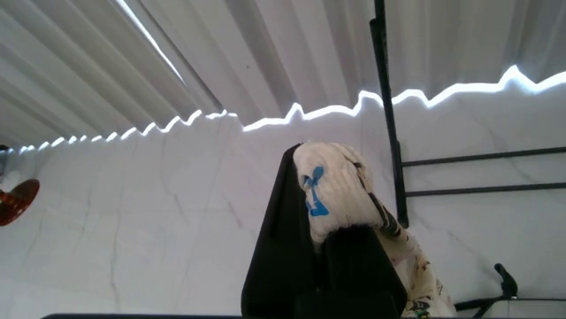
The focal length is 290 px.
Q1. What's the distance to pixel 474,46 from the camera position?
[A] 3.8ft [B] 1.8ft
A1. A

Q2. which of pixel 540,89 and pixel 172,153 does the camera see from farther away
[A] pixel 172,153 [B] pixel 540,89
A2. A

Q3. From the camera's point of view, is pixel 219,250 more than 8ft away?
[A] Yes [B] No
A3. B

